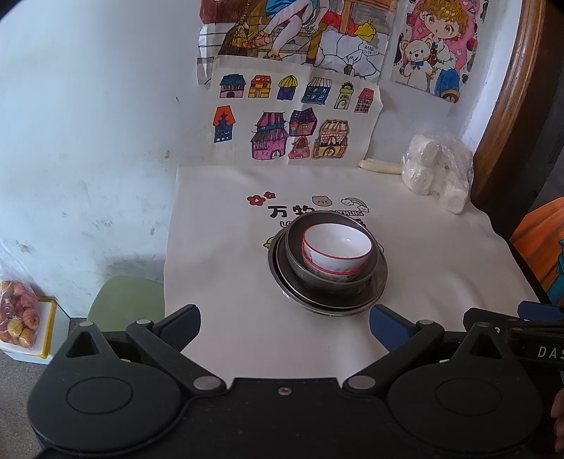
**Is the grey metal bowl @ (292, 238) more than 8 inches in width?
Options: No | Yes**
No

**How far is it from the green stool @ (126, 300) over to the white ceramic bowl @ (335, 247)?
Options: 20.9 inches | 12.4 inches**
20.9 inches

**camera to the green stool distance pls
Options: 22.1 inches | 12.6 inches**
22.1 inches

